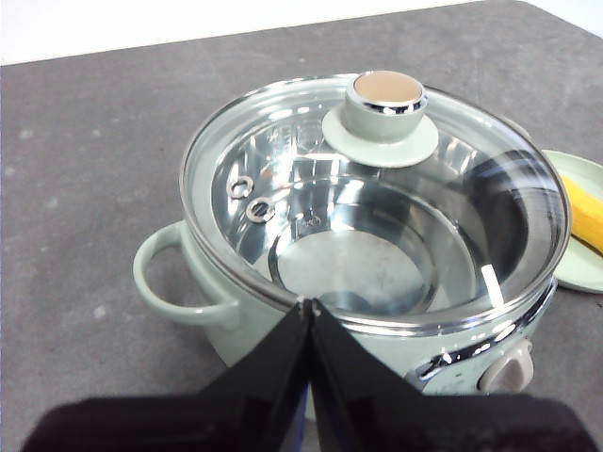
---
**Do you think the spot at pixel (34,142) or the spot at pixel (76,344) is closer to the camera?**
spot at pixel (76,344)

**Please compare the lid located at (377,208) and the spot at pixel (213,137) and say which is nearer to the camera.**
spot at pixel (213,137)

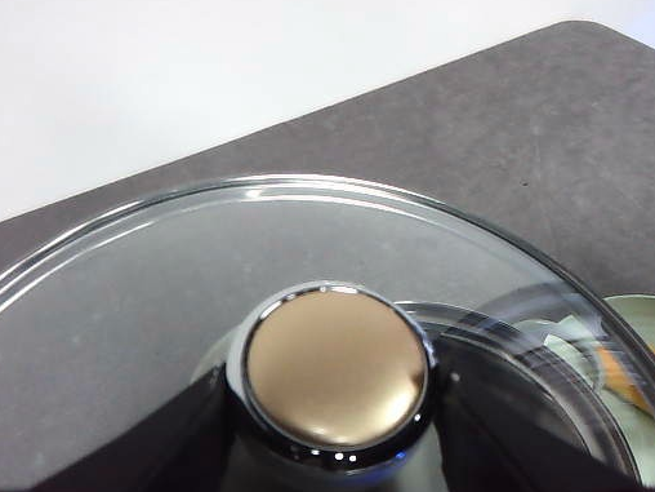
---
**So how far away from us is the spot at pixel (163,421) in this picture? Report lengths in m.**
0.099

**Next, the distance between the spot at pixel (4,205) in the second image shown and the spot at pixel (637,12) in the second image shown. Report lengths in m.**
1.113

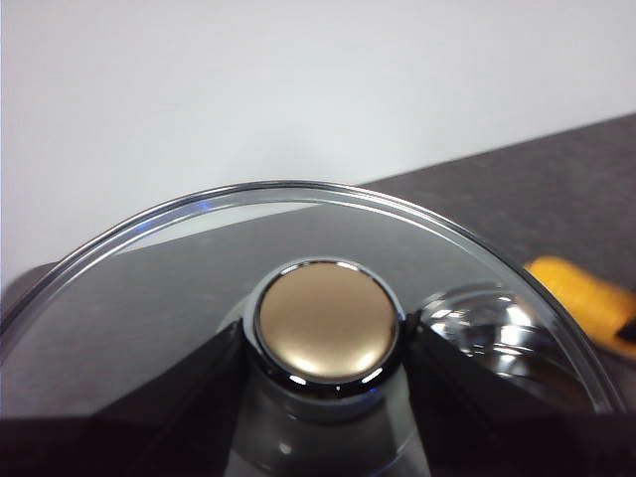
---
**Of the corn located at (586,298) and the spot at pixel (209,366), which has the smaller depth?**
spot at pixel (209,366)

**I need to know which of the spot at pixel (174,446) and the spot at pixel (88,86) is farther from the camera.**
spot at pixel (88,86)

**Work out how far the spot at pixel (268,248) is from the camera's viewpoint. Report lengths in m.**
0.779

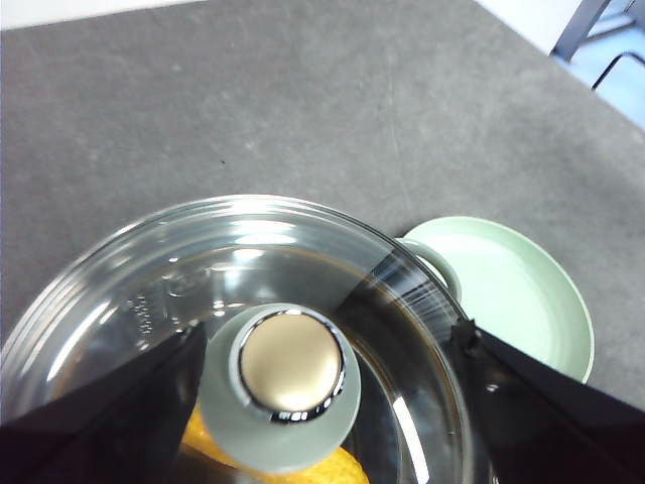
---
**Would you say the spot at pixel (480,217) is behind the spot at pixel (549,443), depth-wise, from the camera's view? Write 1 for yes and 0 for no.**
1

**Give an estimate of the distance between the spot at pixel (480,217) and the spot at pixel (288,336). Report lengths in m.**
0.399

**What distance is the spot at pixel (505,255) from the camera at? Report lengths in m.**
0.490

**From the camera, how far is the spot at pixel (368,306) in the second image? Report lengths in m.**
0.126

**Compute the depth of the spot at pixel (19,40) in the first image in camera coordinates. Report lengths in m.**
0.613

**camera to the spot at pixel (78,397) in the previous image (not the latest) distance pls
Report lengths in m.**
0.592

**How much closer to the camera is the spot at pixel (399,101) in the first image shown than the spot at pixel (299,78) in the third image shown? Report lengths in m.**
0.519

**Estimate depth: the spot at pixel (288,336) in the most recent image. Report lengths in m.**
0.185

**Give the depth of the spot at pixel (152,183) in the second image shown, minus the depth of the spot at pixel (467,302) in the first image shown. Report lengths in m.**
0.542

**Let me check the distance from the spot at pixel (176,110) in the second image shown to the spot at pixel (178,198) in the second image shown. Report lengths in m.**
0.569

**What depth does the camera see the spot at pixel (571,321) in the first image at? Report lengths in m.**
0.370

